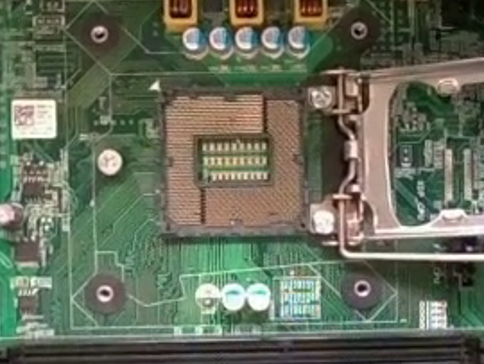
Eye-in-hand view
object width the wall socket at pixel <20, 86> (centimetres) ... Not in view
